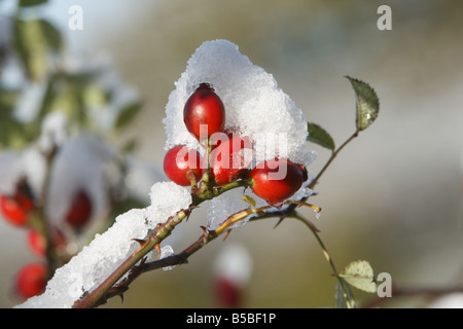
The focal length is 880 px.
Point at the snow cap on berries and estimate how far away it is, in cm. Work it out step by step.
Pixel: (240, 104)
Endpoints: (183, 72), (313, 154)
Size in the image = sqrt((313 - 183)**2 + (154 - 72)**2) = 154 px
Physical size ~ 4.8 cm
Distance from the camera = focal length * physical size / size in the image = 880 * 4.8 / 154 = 27.4 cm
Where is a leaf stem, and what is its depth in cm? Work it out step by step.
Pixel: (328, 259)
Endpoints: (294, 211), (353, 306)
Size in the image = sqrt((353 - 294)**2 + (306 - 211)**2) = 112 px
Physical size ~ 3.7 cm
Distance from the camera = focal length * physical size / size in the image = 880 * 3.7 / 112 = 29.1 cm
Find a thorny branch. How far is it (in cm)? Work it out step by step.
Pixel: (201, 242)
Endpoints: (75, 303), (357, 133)
Size in the image = sqrt((357 - 75)**2 + (303 - 133)**2) = 329 px
Physical size ~ 9.7 cm
Distance from the camera = focal length * physical size / size in the image = 880 * 9.7 / 329 = 25.9 cm
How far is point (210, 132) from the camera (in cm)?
26.1
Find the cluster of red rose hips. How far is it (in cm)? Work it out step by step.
Pixel: (226, 153)
Endpoints: (183, 119), (293, 193)
Size in the image = sqrt((293 - 183)**2 + (193 - 119)**2) = 133 px
Physical size ~ 3.9 cm
Distance from the camera = focal length * physical size / size in the image = 880 * 3.9 / 133 = 25.8 cm
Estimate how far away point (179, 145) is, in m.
0.273
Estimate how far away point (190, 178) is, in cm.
26.0
